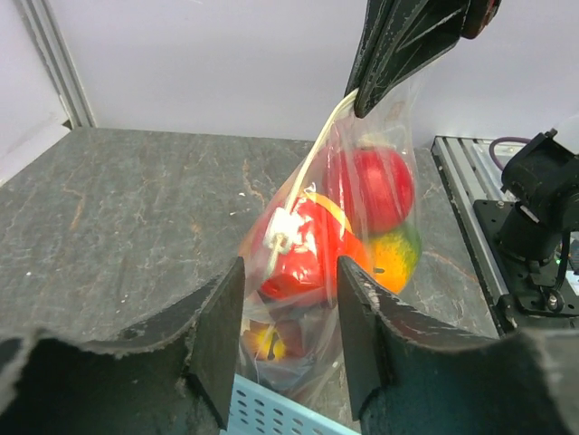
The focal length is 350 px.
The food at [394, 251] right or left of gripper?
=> right
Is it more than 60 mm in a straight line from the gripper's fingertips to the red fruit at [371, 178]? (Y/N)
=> Y
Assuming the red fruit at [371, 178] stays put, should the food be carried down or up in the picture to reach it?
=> up
